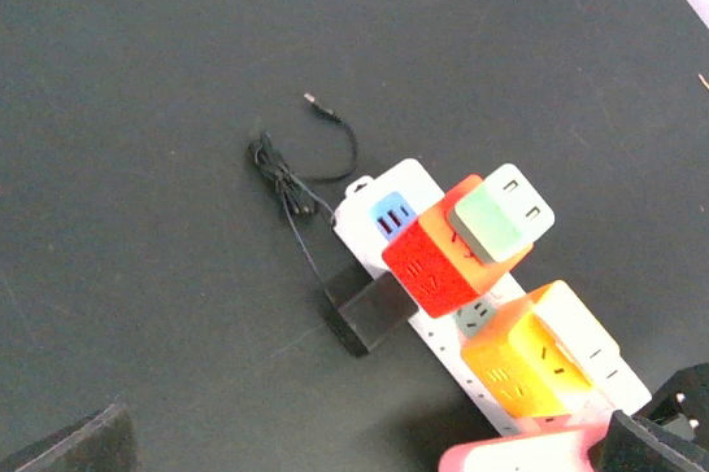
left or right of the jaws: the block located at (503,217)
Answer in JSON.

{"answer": "right"}

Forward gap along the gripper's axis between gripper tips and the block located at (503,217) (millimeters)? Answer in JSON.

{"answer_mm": 184}

